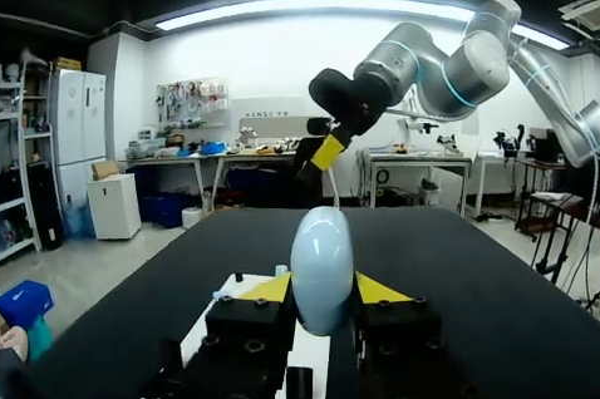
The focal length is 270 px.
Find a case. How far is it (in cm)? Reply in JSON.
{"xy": [320, 267], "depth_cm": 9.1}
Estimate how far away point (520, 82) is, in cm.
284.8
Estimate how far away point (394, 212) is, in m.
0.716
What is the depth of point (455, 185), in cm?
257.2
